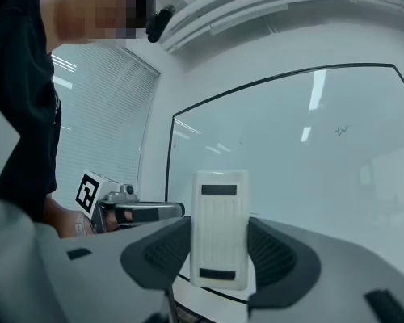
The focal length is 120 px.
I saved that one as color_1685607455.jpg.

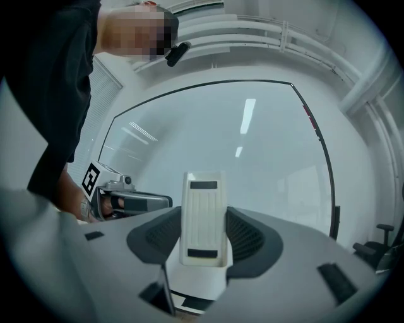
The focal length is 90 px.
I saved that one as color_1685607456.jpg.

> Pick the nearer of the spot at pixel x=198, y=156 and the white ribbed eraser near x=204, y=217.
The white ribbed eraser near x=204, y=217 is nearer the lens.
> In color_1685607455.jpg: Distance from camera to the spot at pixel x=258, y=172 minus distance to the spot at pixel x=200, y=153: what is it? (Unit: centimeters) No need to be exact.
-14cm.
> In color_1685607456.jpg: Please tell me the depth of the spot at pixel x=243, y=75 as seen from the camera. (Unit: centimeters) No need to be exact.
Its depth is about 74cm.
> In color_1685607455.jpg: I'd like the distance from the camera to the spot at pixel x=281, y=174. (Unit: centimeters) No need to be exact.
Around 31cm.
